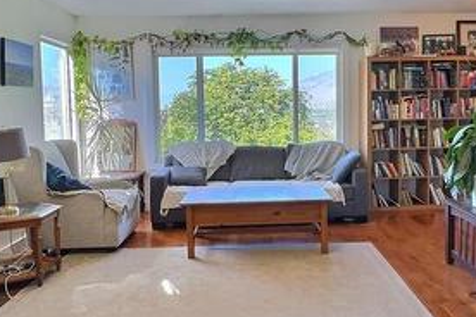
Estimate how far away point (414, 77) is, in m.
5.809
